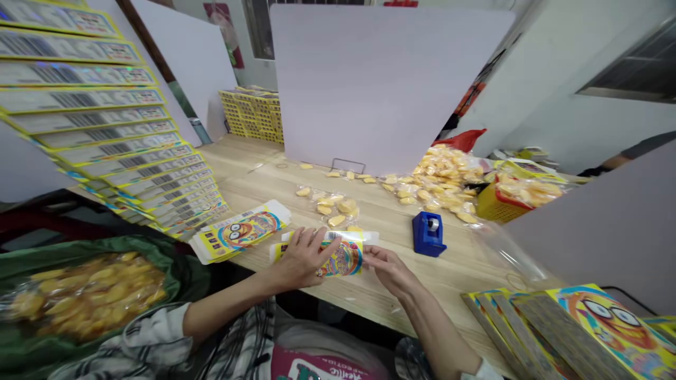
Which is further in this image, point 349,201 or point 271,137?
point 271,137

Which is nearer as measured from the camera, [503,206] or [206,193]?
[206,193]

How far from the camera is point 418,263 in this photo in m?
0.435

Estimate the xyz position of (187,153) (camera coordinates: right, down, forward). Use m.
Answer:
(-0.306, -0.099, 0.340)

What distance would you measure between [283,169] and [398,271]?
0.646 meters

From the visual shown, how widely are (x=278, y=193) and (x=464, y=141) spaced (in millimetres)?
1291

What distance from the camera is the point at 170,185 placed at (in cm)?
35.5

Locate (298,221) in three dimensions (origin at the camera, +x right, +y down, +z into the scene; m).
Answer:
(-0.115, 0.128, 0.502)

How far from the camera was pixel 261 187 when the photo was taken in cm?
63.3

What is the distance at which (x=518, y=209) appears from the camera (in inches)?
20.27

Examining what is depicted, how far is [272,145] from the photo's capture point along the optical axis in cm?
94.3

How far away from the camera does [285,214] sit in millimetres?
493

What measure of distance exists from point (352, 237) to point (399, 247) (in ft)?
0.665

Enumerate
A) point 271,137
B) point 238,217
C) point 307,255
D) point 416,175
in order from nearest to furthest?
point 307,255
point 238,217
point 416,175
point 271,137

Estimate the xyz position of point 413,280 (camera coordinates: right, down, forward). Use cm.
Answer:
(12.8, 19.7, 27.1)

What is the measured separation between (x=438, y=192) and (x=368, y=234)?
1.528 feet

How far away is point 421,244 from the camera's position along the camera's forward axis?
442mm

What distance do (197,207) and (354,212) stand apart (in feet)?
1.449

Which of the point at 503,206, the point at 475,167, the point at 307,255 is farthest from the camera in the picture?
the point at 475,167

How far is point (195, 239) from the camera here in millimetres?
398

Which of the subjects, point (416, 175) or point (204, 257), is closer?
point (204, 257)

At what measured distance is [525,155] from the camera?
188.8cm

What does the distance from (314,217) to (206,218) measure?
30.1 centimetres
